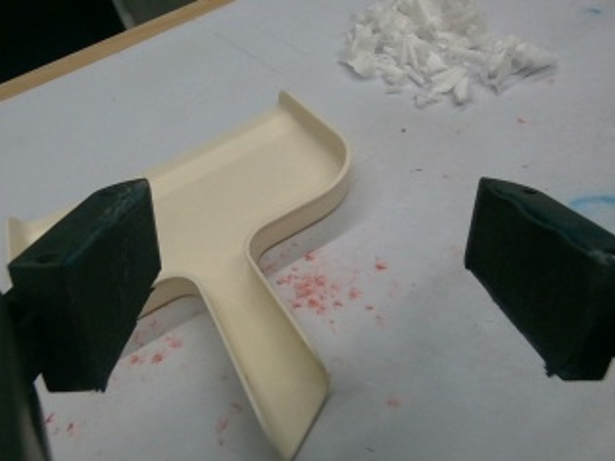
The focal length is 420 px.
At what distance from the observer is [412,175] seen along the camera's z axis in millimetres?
220

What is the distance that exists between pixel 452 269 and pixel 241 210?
0.108 metres

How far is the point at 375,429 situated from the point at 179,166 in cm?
18.4

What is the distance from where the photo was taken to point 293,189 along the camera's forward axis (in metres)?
0.224

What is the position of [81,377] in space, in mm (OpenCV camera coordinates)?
(-38, 25, 69)

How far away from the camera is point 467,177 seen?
21.3cm

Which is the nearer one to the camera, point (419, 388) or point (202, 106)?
point (419, 388)

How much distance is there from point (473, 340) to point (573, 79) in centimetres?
18.8

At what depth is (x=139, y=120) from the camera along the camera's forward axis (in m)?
0.295

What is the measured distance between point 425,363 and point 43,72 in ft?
1.525

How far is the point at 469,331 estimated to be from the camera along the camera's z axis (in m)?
0.161

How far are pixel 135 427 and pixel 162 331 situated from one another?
1.55 inches

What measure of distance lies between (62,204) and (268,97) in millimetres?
150

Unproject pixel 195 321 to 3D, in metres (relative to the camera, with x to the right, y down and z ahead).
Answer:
(-0.049, 0.039, 0.178)

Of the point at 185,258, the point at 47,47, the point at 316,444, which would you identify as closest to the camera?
the point at 316,444

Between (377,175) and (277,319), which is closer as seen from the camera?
(277,319)

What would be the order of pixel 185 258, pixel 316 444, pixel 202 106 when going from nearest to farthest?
pixel 316 444
pixel 185 258
pixel 202 106

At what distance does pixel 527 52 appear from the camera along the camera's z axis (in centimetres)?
27.6

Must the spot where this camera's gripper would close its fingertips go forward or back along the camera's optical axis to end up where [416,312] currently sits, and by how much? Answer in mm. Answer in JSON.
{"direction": "forward", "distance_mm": 62}

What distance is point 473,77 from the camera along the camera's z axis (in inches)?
10.59

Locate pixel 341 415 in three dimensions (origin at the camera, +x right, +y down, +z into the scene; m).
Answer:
(0.012, 0.065, 0.147)

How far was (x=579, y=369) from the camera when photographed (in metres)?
0.074

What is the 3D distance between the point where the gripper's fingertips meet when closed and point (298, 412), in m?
0.081

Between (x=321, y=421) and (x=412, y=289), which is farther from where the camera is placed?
(x=412, y=289)

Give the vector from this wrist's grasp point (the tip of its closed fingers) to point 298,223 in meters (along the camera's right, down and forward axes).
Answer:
(-0.005, 0.001, 0.090)

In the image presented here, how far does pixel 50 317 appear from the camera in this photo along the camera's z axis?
6.8 cm

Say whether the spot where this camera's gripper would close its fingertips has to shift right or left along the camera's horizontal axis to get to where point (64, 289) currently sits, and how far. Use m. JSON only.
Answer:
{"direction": "left", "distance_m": 0.041}
